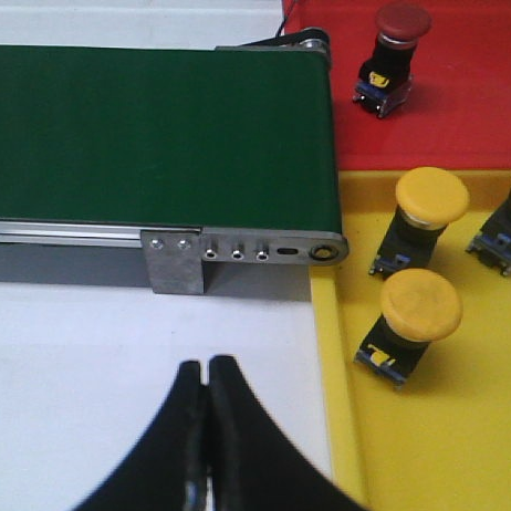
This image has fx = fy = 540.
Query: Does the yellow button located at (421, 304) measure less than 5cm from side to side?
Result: yes
